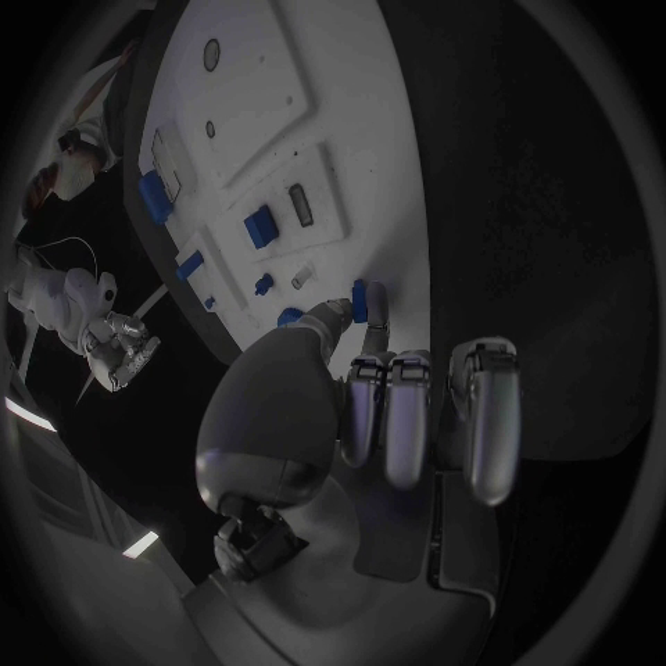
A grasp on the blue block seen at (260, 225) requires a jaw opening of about 2.1 centimetres.
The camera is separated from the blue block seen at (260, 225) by 12.5 centimetres.
